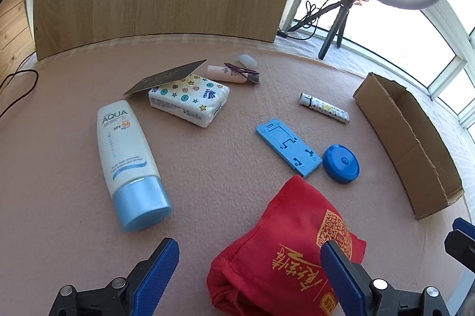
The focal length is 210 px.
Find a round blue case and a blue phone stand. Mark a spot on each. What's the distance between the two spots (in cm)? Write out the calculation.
Round blue case: at (341, 164), depth ≈ 22.3 cm
Blue phone stand: at (287, 146), depth ≈ 22.2 cm
Gap across the image ≈ 6.8 cm
Depth gap = 22.3 − 22.2 = 0.1 cm
Total distance = √(gap across the image² + depth gap²) = √(6.8² + 0.1²) = 6.8 cm
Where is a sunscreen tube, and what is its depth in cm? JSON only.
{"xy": [128, 160], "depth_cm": 14.5}
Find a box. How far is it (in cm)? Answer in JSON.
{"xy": [402, 146], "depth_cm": 24.9}
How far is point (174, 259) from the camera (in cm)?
10.6
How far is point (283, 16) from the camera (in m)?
0.390
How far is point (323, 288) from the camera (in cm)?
12.3
